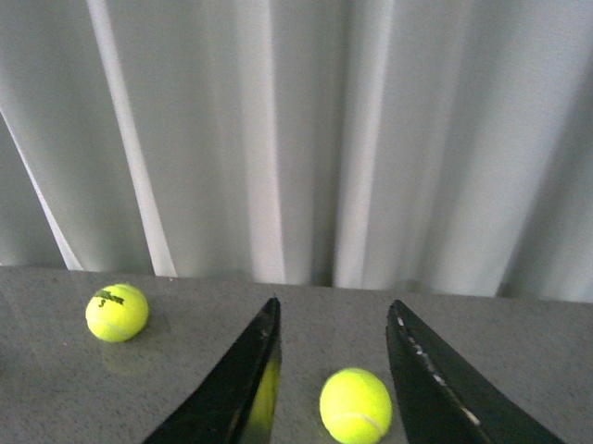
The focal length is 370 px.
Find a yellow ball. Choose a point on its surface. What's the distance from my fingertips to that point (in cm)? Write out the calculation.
Where the fingertips would meet: at (326, 309), depth ≈ 10.0 cm
Yellow ball: at (355, 401), depth ≈ 32.2 cm
Forward = object depth − fingertip depth = 32.2 − 10.0 = 22.2 cm
Right of the fingertips ≈ 4.3 cm
Down from the fingertips ≈ 13.2 cm
Straight-line distance = √(forward² + right² + down²) = √(22.2² + 4.3² + 13.2²) = 26.2 cm
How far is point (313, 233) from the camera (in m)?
0.529
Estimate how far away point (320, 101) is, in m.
0.426
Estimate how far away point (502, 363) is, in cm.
43.4
